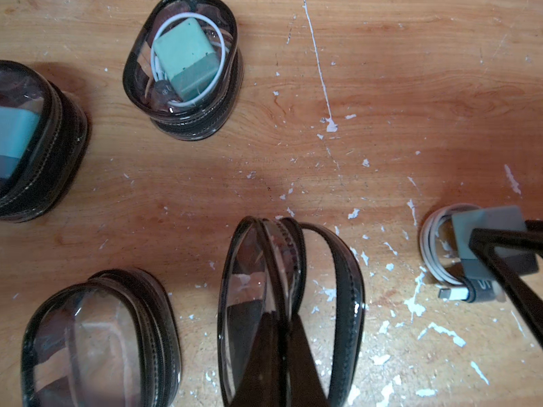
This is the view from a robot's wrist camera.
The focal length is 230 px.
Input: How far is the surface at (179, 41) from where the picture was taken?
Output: It's about 17.7 cm away.
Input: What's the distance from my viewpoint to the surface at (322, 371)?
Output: Maybe 17.2 cm.
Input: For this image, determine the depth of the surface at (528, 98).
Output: That's 20.7 cm.
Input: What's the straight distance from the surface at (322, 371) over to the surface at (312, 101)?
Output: Approximately 20.9 cm.
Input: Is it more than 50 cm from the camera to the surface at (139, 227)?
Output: no
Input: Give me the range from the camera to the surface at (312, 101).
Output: I'd say 20.6 cm.
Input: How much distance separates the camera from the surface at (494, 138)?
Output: Its depth is about 20.1 cm.
